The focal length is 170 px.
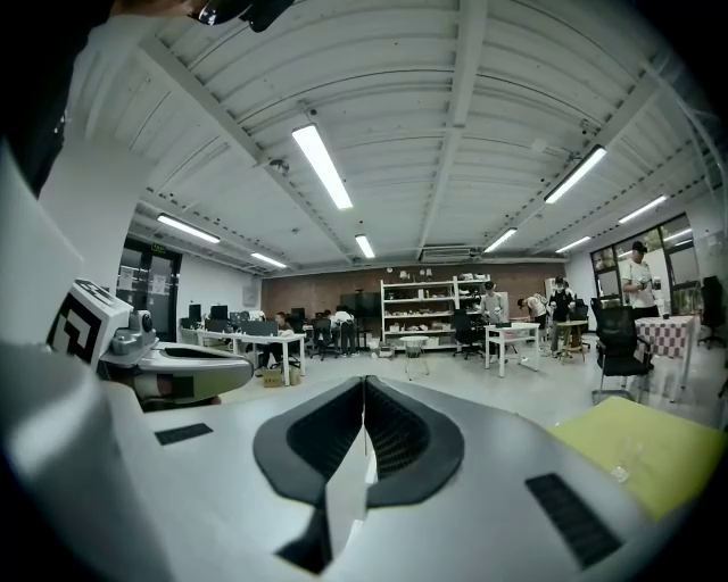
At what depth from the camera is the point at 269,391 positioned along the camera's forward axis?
6.667 ft

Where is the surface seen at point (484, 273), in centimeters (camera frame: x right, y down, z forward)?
(341.4, -57.1, 436.6)

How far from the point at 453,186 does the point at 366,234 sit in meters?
2.01

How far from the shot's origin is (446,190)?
86.90 inches

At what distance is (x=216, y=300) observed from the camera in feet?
12.90

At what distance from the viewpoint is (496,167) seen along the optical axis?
5.261 feet

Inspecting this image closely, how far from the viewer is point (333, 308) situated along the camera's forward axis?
192.91 inches

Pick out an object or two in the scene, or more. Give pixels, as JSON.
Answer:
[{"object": "yellow-green cloth", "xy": [637, 445]}]

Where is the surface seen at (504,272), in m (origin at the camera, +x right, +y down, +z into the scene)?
(4.068, -0.614, 4.214)

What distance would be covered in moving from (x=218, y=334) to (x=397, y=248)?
4.38m

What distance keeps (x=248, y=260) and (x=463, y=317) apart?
575.9 cm

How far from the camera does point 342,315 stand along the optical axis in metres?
3.94

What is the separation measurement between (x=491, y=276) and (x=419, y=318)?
2494mm

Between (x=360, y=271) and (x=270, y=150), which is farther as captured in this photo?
(x=360, y=271)

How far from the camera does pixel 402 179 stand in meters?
2.02

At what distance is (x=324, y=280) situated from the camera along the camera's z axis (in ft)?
16.62

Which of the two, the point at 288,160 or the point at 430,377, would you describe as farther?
the point at 430,377

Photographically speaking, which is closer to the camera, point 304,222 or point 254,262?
point 304,222
